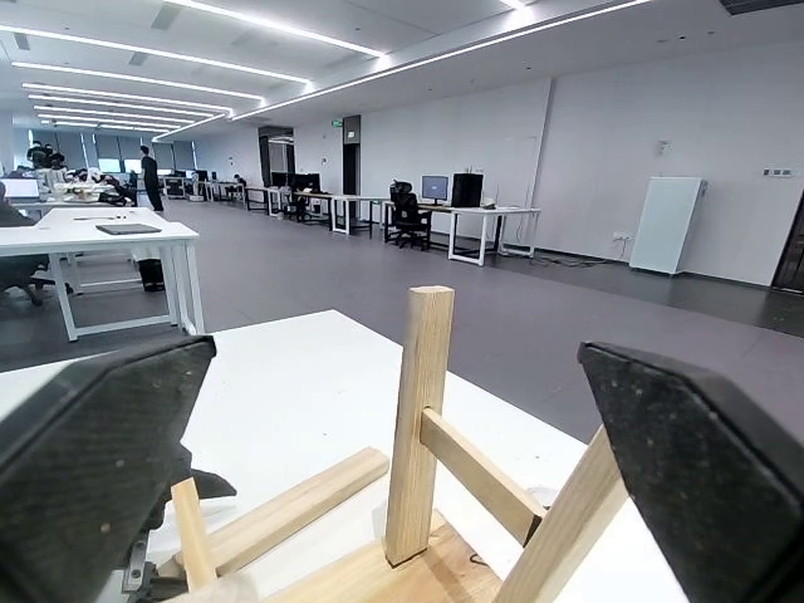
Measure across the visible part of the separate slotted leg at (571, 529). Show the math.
Real span ≈ 2.9 cm
Edge pixels: (546, 514), (594, 543)
Span in the image = √((594 - 546)² + (543 - 514)²) = 56 px
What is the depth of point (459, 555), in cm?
30.9
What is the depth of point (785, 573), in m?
0.045
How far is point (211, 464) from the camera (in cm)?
41.4
